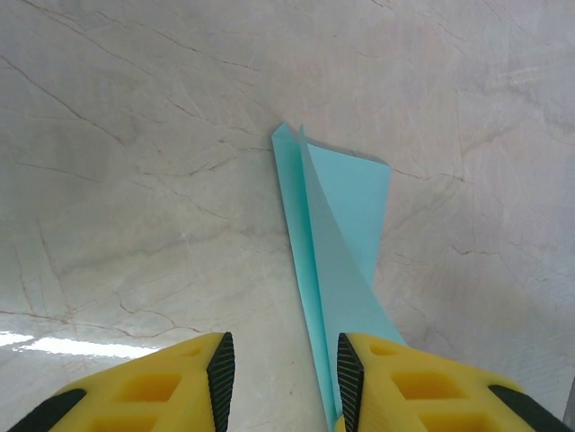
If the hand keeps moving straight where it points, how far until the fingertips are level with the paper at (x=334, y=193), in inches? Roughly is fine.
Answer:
4
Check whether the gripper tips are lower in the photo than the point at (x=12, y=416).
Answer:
no
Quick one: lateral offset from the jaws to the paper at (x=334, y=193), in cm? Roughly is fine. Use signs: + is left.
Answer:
-3
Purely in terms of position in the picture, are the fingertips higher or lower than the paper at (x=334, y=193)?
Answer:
lower
